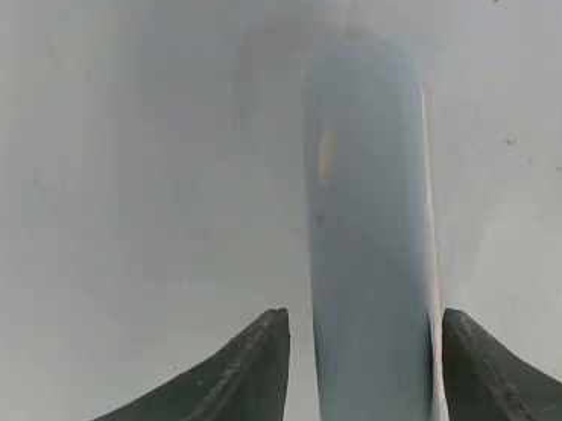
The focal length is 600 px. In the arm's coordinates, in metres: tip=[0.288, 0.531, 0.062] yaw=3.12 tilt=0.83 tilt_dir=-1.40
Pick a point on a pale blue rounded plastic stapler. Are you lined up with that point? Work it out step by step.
Pale blue rounded plastic stapler: pixel (369, 254)
Spot straight below the gripper: (360, 312)
Offset right in the picture: about 0.002 m
Offset up in the picture: about 0.014 m
Picture right, in the arm's axes = (cos(yaw), sin(yaw)) = (cos(3.12), sin(3.12)) = (-1.000, 0.022)
Picture up, in the arm's axes = (-sin(yaw), cos(yaw)) = (-0.022, -1.000)
Move = offset right * picture right + offset up * picture up = 0.002 * (-1.000, 0.022) + 0.014 * (-0.022, -1.000) = (-0.002, -0.014) m
New position = tip + move = (0.288, 0.531) + (-0.002, -0.014) = (0.286, 0.517) m
Length of the move = sqrt((-0.002)^2 + (-0.014)^2) = 0.014 m
Lined up (within 0.02 m)? 0.014 < 0.02, so yes
